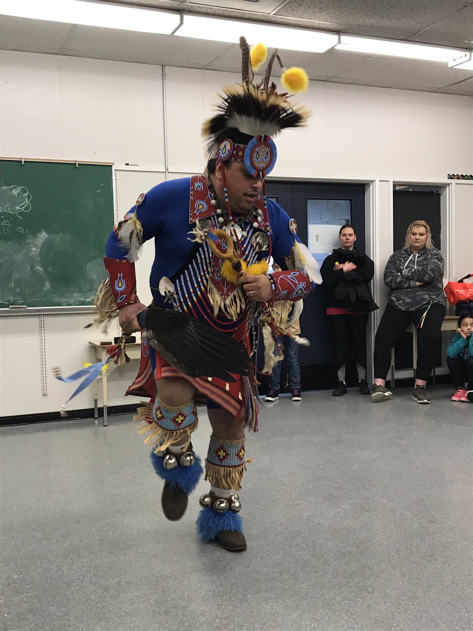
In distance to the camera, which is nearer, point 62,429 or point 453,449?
point 453,449

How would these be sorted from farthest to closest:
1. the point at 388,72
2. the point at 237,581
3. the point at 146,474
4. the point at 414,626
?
the point at 388,72 > the point at 146,474 > the point at 237,581 > the point at 414,626

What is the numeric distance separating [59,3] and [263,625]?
3789 millimetres

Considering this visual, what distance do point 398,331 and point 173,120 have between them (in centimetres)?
285

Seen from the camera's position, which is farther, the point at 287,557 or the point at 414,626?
the point at 287,557

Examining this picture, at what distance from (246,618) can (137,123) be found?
165 inches

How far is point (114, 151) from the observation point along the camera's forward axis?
16.0 ft

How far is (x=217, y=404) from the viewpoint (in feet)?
7.02

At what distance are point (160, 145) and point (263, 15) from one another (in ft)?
4.50

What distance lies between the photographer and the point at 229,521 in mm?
2279

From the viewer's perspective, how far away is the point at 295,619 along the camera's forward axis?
1.73m

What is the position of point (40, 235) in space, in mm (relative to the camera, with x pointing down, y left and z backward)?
(-641, 1575, -4633)

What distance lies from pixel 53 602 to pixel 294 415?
308cm

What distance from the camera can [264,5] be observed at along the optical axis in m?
4.03

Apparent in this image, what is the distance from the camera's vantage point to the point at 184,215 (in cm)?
208

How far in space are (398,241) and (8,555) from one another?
504cm

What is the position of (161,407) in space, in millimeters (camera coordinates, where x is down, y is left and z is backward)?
(334, 273, -2088)

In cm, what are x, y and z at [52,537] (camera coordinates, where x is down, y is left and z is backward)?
(93, 77, -241)

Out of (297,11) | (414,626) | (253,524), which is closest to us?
(414,626)

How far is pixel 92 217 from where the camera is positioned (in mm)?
4805

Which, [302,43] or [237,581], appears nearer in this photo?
[237,581]

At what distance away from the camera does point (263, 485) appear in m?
2.99

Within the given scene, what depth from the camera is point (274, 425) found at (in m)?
4.42
